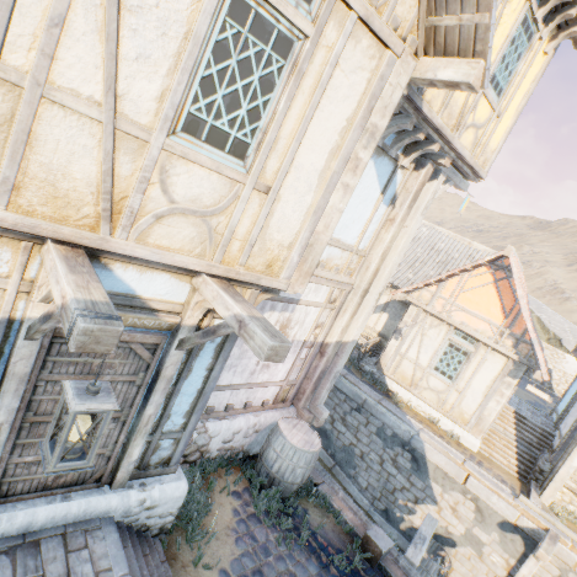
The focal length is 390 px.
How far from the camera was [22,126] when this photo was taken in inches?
101

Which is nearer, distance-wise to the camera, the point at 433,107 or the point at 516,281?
the point at 433,107

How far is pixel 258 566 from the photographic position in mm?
6024

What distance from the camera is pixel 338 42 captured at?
145 inches

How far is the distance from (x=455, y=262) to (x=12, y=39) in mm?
17488

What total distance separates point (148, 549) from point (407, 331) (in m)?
11.7

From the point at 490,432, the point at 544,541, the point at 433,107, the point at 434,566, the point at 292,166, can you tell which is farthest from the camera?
the point at 490,432

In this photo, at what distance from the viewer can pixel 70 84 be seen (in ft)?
8.69

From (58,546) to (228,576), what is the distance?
249 centimetres

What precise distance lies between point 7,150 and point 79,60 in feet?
2.60

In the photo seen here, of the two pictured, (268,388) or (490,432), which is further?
(490,432)

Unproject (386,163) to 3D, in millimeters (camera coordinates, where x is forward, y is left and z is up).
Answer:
(6832, -1709, 2205)

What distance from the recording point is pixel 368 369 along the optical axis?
15.4 metres

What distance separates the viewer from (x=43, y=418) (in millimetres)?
3922

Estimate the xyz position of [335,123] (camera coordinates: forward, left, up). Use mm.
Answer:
(4144, -496, 1771)

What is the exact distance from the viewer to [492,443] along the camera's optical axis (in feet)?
45.9

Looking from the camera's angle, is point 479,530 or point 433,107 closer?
point 433,107

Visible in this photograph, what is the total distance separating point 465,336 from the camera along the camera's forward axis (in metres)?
13.8

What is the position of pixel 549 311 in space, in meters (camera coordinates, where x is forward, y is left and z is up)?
(36.13, -23.19, -1.97)

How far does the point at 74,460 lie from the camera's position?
2.61 m

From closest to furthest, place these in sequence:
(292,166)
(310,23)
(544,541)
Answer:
(310,23) < (292,166) < (544,541)

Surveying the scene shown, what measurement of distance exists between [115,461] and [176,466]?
92cm

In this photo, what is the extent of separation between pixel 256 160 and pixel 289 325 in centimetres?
401
